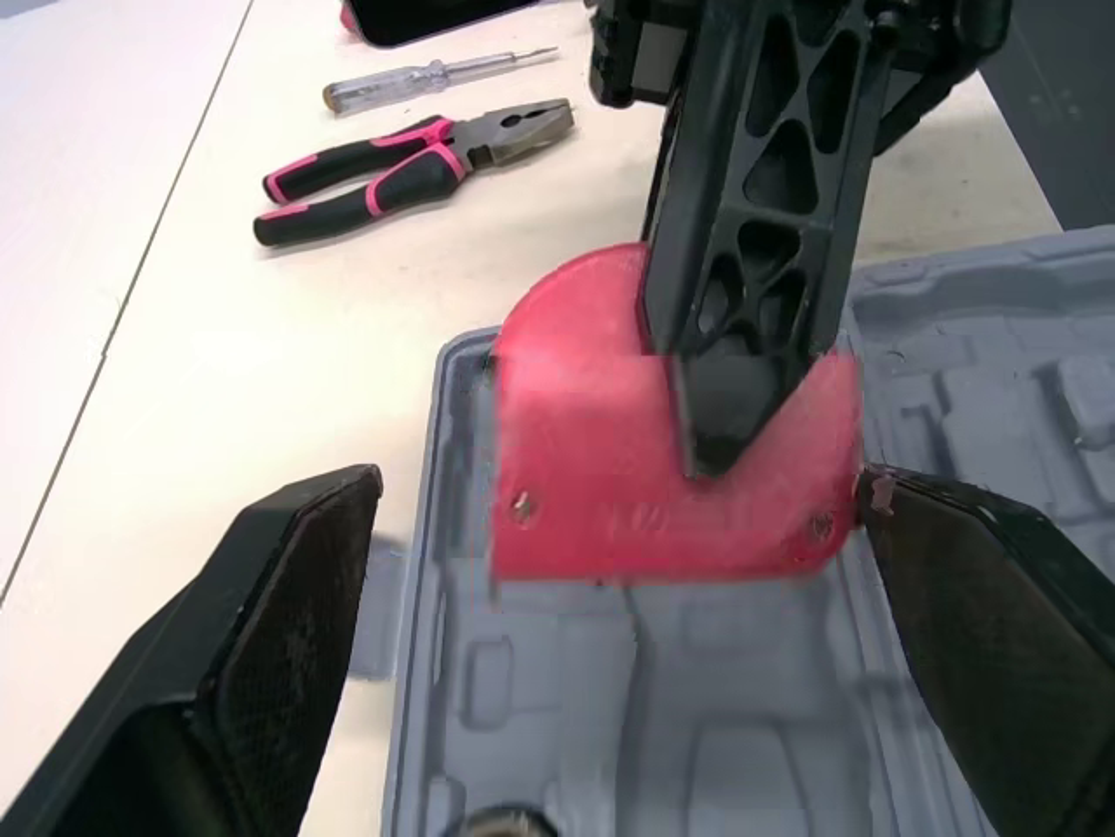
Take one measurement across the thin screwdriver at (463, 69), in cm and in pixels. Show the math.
Real span ≈ 12.6 cm
Edges: (326, 101), (555, 49)
Apparent span = √((555 - 326)² + (101 - 49)²) = 235 px
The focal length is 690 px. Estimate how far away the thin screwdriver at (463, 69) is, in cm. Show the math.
Distance = focal length · real span / apparent span = 690 · 12.6 / 235 = 37.0 cm
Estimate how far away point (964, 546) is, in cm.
7.5
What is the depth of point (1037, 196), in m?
0.222
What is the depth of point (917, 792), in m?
0.145
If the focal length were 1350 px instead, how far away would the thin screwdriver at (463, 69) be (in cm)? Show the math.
Distance = focal length · real span / apparent span = 1350 · 12.6 / 235 = 72.4 cm
